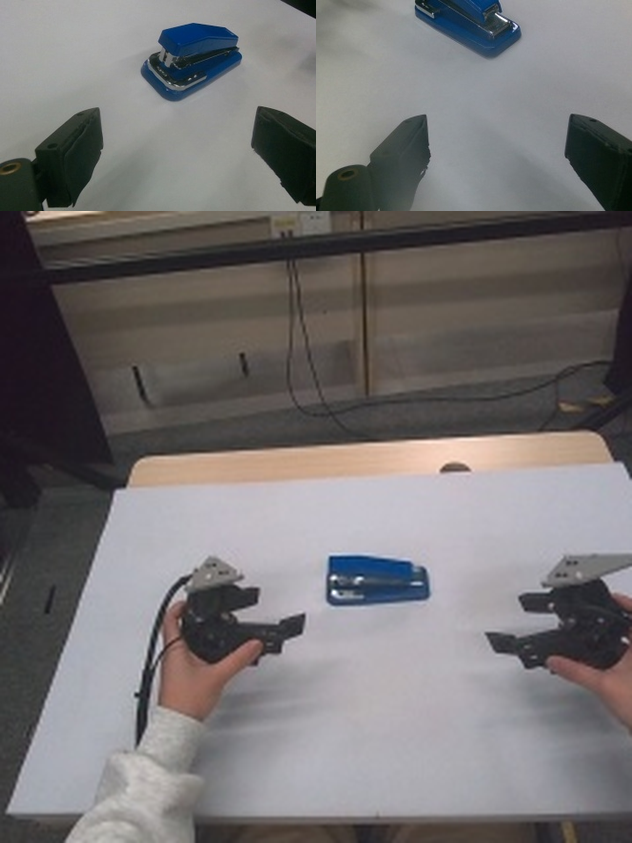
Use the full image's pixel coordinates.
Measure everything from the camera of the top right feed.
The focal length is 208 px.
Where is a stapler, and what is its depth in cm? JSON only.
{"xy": [470, 23], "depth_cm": 20.1}
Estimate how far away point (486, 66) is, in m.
0.193
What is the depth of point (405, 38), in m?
0.229
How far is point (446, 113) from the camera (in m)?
0.170
